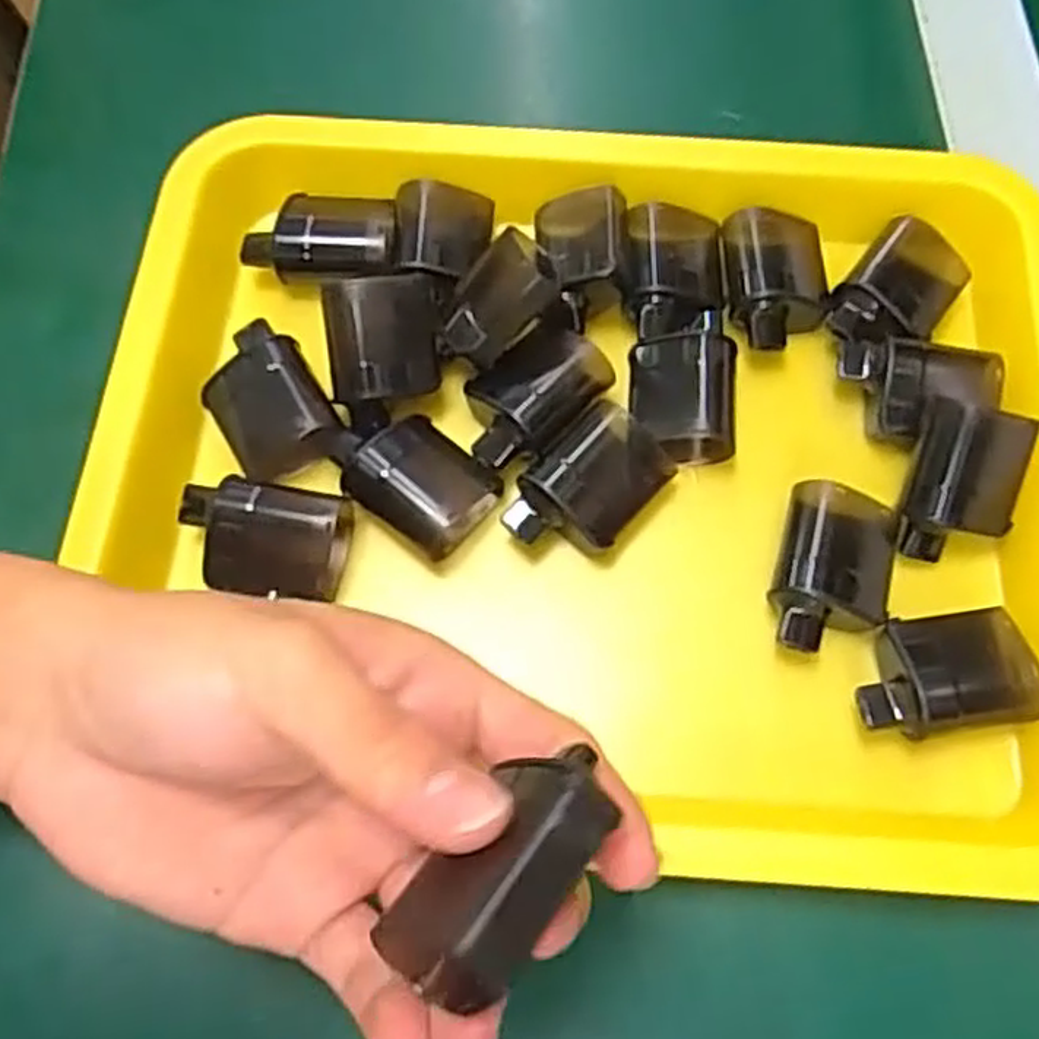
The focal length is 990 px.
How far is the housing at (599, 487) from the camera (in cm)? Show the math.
Opposite edges: (641, 424), (524, 545)
Actual size ≈ 5.7 cm
Apparent size = √((641 − 524)² + (545 − 424)²) = 168 px
Distance = focal length × actual size ÷ apparent size = 990 × 5.7 ÷ 168 = 33.6 cm
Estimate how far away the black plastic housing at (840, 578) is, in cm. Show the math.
Opposite edges: (816, 480), (816, 653)
Actual size ≈ 5.8 cm
Apparent size = 653 − 480 = 173 px
Distance = focal length × actual size ÷ apparent size = 990 × 5.8 ÷ 173 = 33.2 cm
